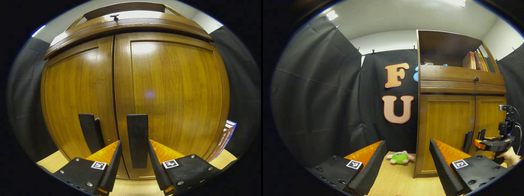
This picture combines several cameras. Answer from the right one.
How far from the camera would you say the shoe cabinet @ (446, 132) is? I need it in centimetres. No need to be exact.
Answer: It's roughly 34 centimetres from the lens.
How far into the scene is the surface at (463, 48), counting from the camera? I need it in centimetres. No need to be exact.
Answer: It's 57 centimetres away.
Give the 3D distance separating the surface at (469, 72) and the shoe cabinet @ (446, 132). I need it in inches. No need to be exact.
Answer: About 14 inches apart.
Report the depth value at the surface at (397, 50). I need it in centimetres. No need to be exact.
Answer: Close to 111 centimetres.
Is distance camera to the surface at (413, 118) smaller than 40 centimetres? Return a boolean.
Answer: false
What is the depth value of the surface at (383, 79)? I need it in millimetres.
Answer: Around 1021 millimetres.
